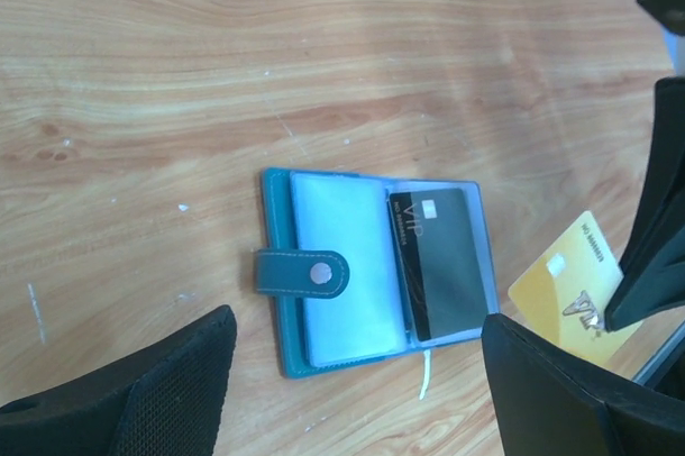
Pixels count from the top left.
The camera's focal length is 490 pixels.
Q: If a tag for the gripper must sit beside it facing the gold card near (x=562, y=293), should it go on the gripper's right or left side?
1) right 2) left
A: 1) right
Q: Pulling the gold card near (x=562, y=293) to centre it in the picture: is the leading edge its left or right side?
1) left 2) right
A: 1) left
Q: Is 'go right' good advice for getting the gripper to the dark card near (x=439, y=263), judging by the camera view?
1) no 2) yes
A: 2) yes
